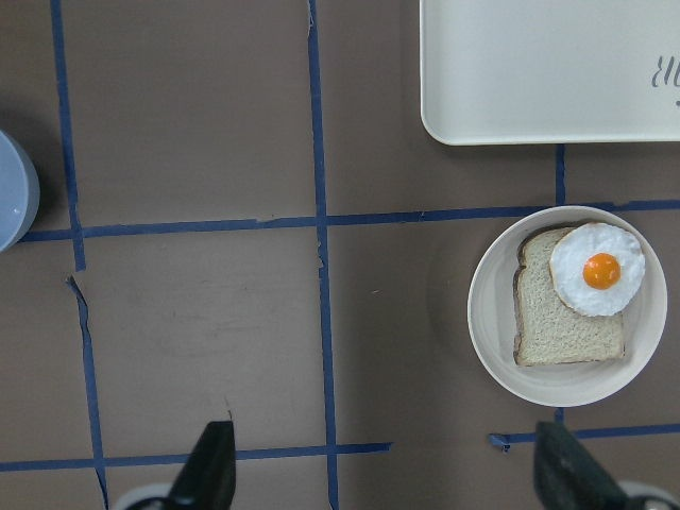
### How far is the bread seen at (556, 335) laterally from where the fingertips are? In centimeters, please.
19.6 cm right

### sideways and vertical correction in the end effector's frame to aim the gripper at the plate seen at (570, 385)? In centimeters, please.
21.6 cm right, 11.1 cm down

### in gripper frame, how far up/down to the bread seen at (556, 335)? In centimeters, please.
5.7 cm down

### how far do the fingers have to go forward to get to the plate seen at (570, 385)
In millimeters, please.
approx. 332 mm

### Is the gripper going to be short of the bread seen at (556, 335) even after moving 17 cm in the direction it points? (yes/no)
yes

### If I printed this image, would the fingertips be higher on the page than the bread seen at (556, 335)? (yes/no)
no

